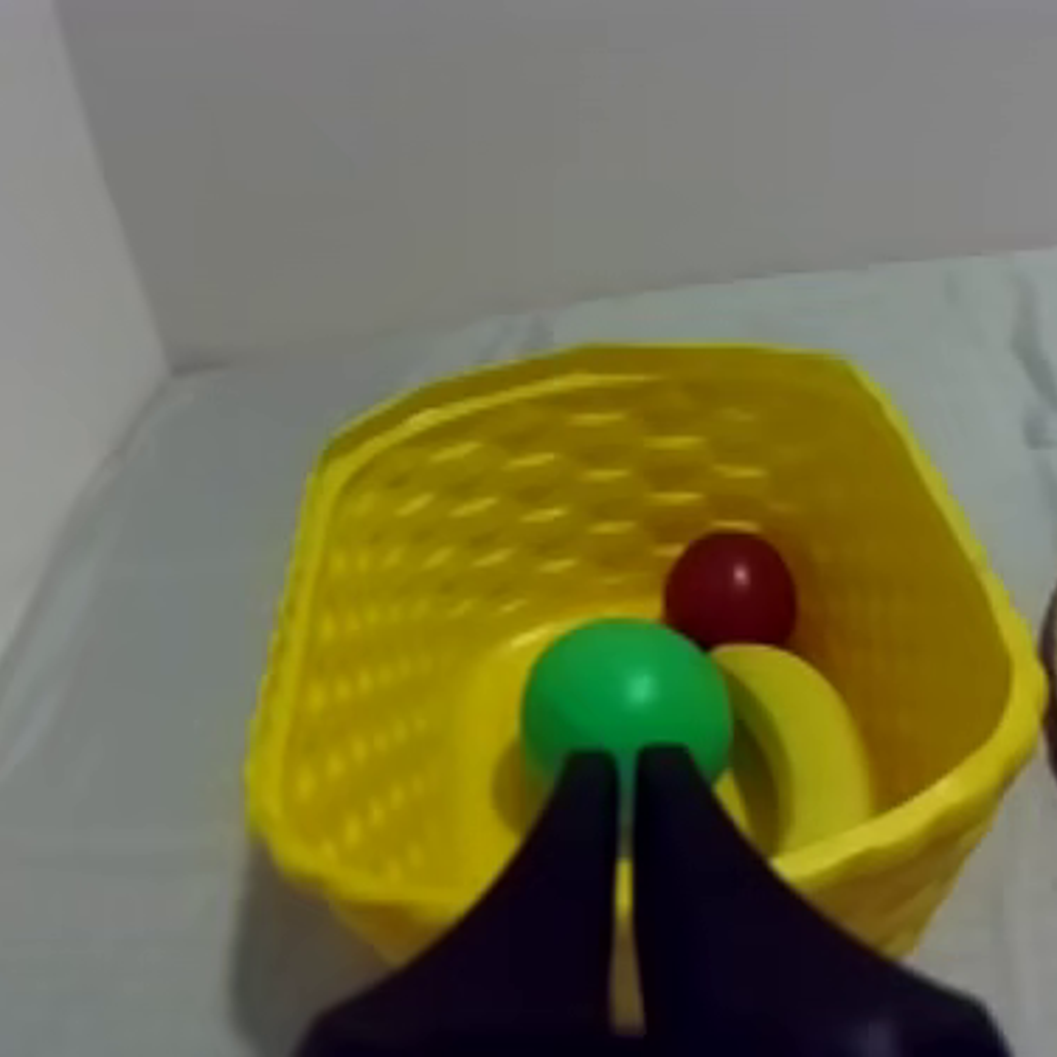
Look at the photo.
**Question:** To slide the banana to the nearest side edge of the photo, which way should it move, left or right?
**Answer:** right

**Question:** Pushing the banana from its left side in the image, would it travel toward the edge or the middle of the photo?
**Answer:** the edge

